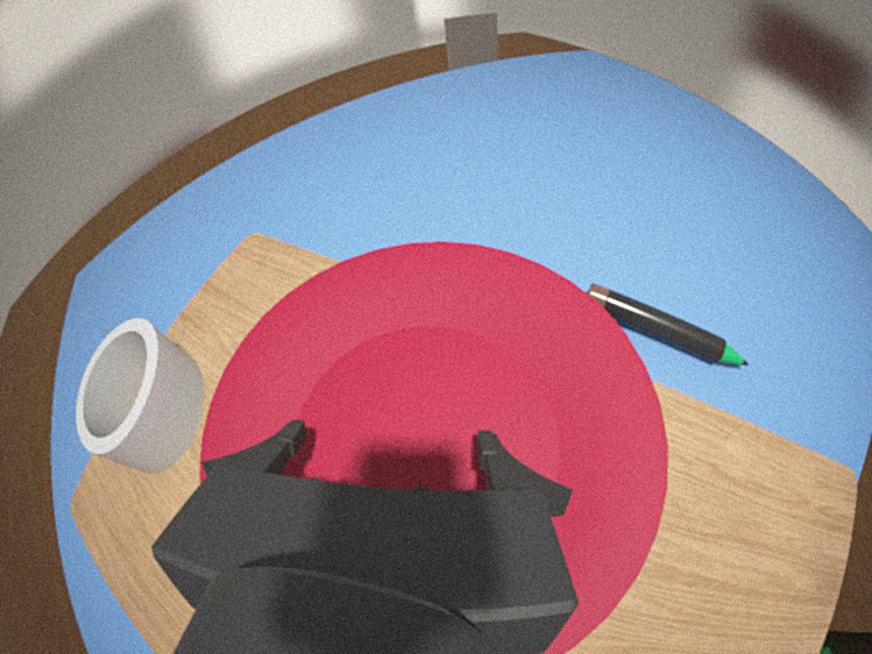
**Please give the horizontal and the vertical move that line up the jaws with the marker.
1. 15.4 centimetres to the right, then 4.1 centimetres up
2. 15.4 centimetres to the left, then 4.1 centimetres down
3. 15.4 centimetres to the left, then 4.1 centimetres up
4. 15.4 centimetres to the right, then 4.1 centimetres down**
1

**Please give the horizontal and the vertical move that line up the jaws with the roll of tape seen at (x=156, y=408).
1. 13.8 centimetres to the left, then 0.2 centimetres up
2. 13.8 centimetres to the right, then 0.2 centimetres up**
1

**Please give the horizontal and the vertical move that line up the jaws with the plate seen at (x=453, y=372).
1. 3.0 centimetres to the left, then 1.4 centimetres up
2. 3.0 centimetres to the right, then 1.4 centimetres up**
2

